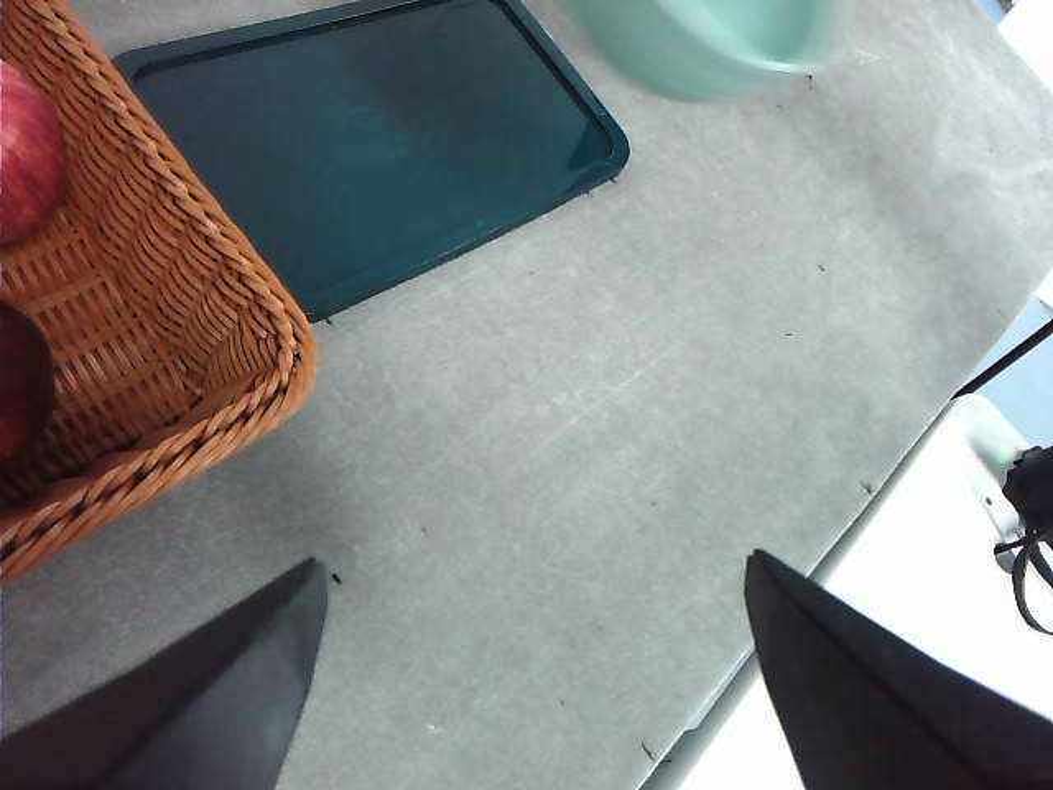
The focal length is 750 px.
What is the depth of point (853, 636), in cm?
9.2
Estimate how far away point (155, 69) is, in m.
0.370
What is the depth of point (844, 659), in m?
0.088
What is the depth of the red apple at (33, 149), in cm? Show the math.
Physical size ≈ 5.2 cm
Edge pixels: (33, 84), (33, 229)
Apparent size = 229 - 84 = 145 px
Distance = focal length · physical size / apparent size = 750 · 5.2 / 145 = 26.9 cm
